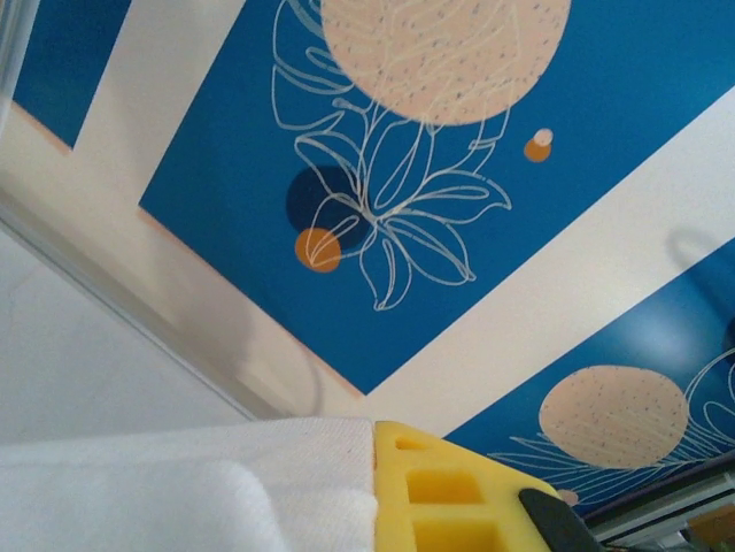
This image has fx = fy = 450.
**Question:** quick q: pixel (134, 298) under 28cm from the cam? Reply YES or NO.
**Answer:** NO

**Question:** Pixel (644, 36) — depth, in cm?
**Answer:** 40cm

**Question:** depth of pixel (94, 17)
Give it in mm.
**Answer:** 518mm

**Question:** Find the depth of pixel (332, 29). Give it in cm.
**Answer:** 46cm

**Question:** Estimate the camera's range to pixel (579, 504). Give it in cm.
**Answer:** 64cm

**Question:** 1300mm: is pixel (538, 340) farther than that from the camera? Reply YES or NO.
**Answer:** NO

